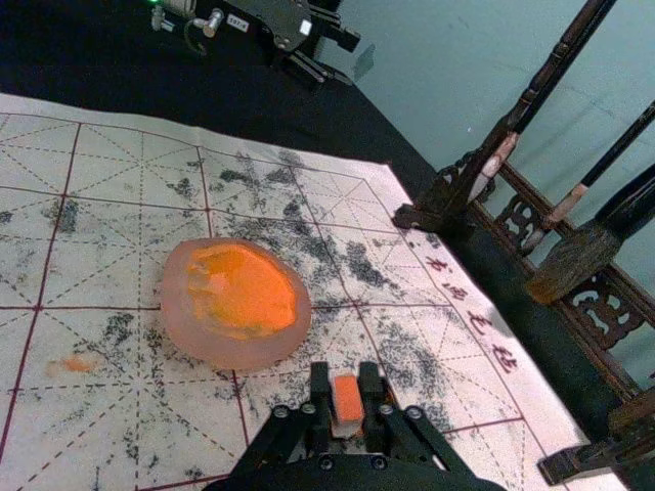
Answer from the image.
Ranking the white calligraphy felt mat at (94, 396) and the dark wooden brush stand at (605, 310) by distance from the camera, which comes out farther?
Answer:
The dark wooden brush stand.
